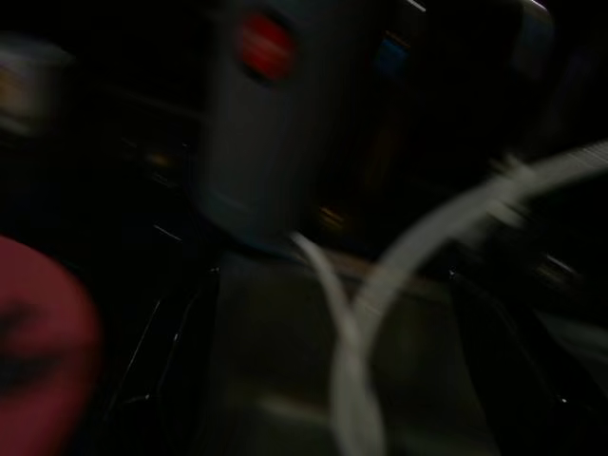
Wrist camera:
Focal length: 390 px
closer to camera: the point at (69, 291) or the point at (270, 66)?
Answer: The point at (69, 291).
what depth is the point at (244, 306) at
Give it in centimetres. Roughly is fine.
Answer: 35 cm.
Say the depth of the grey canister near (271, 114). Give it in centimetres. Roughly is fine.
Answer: 30 cm.
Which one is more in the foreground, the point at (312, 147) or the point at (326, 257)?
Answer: The point at (312, 147).
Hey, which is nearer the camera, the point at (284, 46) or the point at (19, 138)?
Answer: The point at (284, 46).
